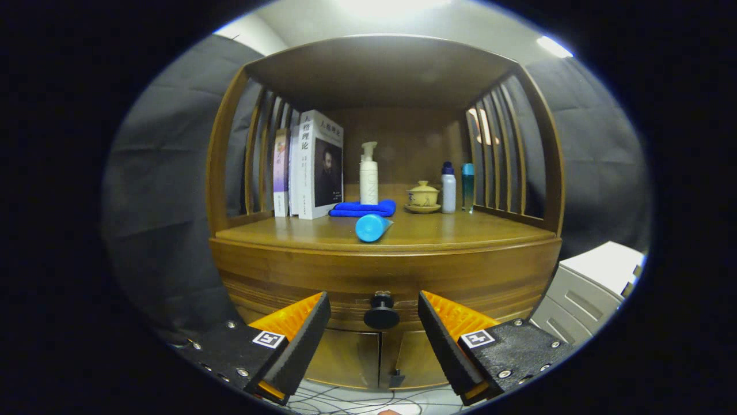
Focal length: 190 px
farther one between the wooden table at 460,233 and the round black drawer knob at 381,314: the wooden table
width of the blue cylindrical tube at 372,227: 3 centimetres
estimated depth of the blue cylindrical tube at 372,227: 21 centimetres
